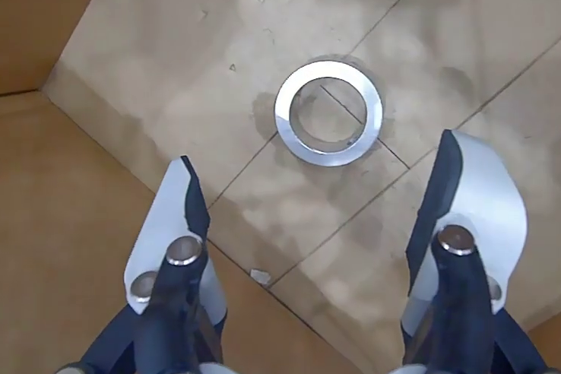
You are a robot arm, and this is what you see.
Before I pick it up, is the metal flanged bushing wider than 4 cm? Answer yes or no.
Yes.
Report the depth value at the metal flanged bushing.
~18.3 cm.
